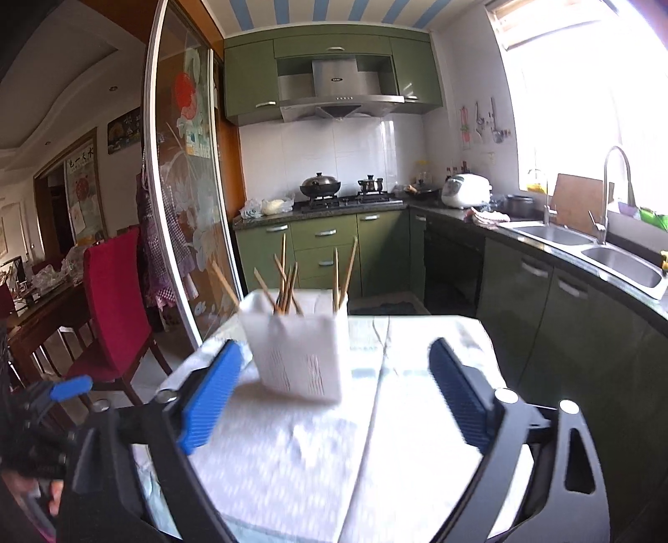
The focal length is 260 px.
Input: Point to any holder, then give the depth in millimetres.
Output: 301,355, 313 millimetres
